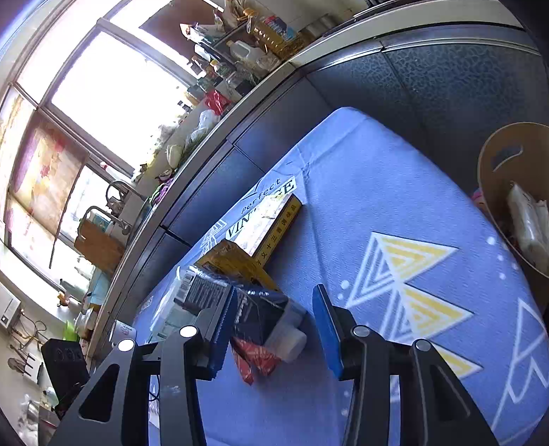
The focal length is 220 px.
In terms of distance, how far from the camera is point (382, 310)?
0.435 feet

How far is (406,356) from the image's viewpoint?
61 millimetres

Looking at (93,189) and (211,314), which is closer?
(211,314)

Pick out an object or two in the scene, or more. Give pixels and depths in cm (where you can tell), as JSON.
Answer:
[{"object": "beige plastic bin", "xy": [516, 201]}, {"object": "blue patterned mat", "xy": [400, 190], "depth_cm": 17.3}, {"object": "white spout", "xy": [288, 343], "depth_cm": 13.8}, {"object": "yellow cardboard box", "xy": [262, 232], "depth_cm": 25.0}]

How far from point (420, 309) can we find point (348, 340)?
8.3 cm

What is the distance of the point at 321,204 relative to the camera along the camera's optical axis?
0.812 ft

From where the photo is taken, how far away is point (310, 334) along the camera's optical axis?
0.542 feet

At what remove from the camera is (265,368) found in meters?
0.166

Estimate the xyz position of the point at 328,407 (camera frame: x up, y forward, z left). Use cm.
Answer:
(-13.7, 11.3, -4.1)

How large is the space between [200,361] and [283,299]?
0.096 meters

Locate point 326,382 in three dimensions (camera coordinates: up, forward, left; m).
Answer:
(-0.120, 0.128, -0.041)

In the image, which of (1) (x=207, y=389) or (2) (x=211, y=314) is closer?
(2) (x=211, y=314)

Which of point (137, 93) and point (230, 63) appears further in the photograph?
point (137, 93)

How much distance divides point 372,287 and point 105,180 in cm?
146.4

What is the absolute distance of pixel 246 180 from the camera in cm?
73.9

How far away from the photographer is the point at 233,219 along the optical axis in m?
0.418

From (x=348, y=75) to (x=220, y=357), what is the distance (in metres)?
0.675

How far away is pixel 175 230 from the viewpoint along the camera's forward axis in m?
0.716
